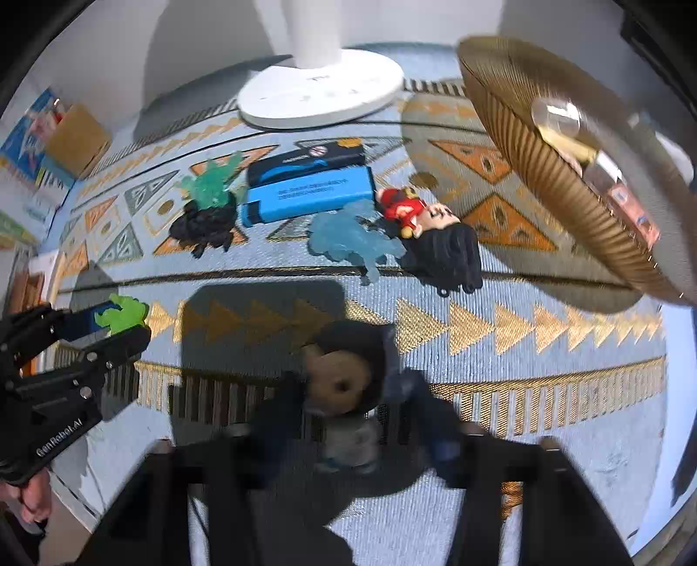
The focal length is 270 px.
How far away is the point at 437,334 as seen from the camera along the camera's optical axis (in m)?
0.129

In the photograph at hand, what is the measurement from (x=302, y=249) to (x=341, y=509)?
0.468 ft

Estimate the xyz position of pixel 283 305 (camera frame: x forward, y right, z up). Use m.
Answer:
(0.140, -0.036, 0.002)

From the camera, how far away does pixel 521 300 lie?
12.9 cm

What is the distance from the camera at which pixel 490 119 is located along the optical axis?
97 mm

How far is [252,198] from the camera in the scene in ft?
0.483

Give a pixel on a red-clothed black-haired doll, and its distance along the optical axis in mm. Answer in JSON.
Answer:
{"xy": [435, 230], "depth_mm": 114}

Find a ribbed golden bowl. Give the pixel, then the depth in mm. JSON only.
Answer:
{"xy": [562, 174], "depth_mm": 75}

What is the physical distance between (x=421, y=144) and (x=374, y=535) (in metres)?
0.249

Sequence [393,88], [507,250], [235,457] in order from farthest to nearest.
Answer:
[393,88] → [507,250] → [235,457]

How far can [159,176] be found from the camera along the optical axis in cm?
18.7

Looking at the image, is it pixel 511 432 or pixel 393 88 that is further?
pixel 393 88

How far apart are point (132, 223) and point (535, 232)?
1.054ft

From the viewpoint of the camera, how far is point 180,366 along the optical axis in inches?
5.34

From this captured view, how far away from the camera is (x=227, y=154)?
180 mm

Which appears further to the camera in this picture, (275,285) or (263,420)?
(275,285)

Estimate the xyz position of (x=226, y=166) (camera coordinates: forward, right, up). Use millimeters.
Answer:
(157, -89, 101)

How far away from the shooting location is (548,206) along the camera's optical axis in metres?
0.106

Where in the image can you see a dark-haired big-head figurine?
(344, 374)

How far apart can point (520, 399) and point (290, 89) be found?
28.7cm
